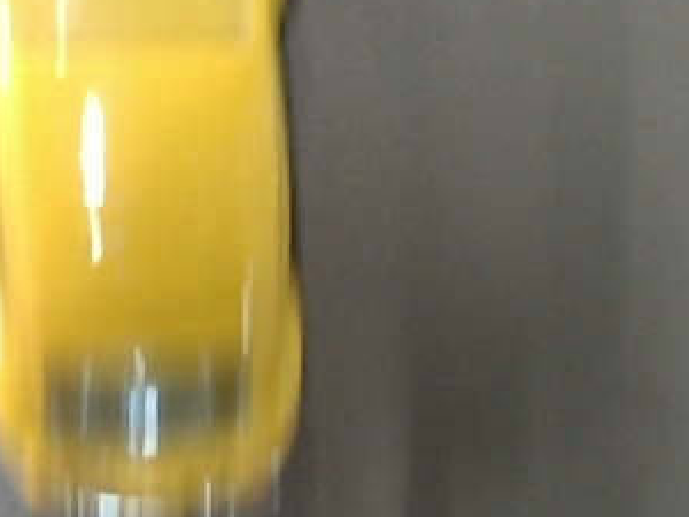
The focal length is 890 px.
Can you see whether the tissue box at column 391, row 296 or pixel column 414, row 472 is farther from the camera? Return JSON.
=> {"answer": null}
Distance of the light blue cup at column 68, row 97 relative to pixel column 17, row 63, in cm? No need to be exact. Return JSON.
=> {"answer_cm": null}
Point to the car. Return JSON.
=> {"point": [132, 194]}
